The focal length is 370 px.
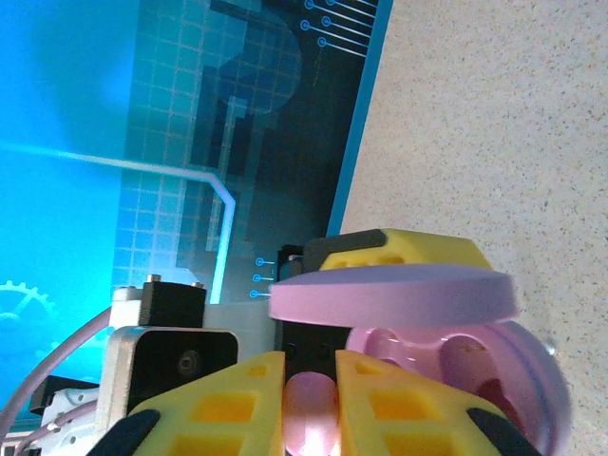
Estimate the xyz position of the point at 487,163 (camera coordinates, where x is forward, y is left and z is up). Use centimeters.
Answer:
(42.4, -20.9, 7.8)

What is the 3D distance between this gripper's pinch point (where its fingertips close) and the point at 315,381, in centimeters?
0.6

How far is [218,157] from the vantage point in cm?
69.8

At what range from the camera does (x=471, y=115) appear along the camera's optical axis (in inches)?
17.91

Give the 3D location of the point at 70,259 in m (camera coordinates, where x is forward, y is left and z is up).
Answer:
(0.658, 0.419, -0.050)

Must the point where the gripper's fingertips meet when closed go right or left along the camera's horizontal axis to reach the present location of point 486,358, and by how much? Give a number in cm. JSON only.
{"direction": "right", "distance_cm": 3.9}

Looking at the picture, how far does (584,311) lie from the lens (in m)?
0.31

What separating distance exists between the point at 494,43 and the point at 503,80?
2.17 inches

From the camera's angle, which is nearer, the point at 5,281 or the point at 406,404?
the point at 406,404

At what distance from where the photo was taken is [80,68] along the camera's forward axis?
23.18 inches

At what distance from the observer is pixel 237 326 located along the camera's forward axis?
0.15m

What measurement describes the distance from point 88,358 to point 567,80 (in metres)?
0.83

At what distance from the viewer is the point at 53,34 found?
56.6cm

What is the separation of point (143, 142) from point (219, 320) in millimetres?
591

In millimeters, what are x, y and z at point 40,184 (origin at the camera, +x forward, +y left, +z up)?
(612, 441, 78)

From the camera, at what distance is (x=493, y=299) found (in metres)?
0.07

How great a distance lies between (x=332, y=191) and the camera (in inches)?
31.27

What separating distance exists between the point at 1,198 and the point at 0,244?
0.08 m

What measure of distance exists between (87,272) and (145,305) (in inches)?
25.21

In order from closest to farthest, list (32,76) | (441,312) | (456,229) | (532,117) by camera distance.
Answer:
1. (441,312)
2. (532,117)
3. (456,229)
4. (32,76)

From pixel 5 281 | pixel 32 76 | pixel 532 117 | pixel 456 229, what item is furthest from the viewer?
pixel 5 281

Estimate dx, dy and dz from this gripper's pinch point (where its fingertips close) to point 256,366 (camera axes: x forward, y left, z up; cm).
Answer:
(-1.2, 1.2, 0.5)

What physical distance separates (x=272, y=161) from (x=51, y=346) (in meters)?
0.54

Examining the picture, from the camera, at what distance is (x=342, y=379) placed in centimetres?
7.5

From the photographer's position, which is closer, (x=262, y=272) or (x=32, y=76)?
(x=32, y=76)

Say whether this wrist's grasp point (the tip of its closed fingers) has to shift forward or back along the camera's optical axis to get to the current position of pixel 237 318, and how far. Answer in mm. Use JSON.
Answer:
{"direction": "forward", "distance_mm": 60}
